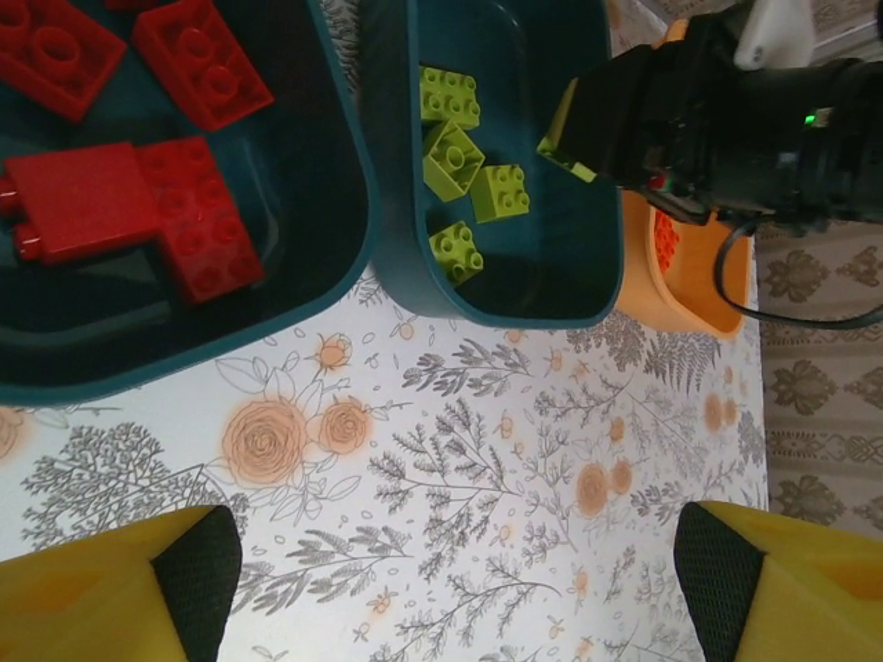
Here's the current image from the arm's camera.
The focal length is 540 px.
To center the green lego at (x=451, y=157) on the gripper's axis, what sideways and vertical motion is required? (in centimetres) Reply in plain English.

The sideways and vertical offset from the gripper's axis to the green lego at (x=451, y=157) is 0.1 cm right and 2.6 cm up.

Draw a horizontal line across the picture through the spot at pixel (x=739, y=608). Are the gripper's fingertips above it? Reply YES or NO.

YES.

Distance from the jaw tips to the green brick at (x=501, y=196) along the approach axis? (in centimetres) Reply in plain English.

Looking down the gripper's axis, the fingertips are behind the green brick at (x=501, y=196) by 26.6 cm.

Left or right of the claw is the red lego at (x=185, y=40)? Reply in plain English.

Compared with the jaws, the red lego at (x=185, y=40) is off to the left.

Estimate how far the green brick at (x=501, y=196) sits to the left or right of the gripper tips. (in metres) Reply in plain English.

The left-right offset of the green brick at (x=501, y=196) with respect to the end effector is 0.031 m right.

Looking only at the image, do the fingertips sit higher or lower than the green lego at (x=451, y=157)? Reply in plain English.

The fingertips are lower in the image.

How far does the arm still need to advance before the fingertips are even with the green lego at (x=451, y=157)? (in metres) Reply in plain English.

In the gripper's forward direction, the gap from the tips to the green lego at (x=451, y=157) measures 0.259 m.

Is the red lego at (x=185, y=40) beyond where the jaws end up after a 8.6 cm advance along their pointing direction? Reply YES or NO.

YES.

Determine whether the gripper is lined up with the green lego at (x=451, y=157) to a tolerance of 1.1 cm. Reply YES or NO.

NO.

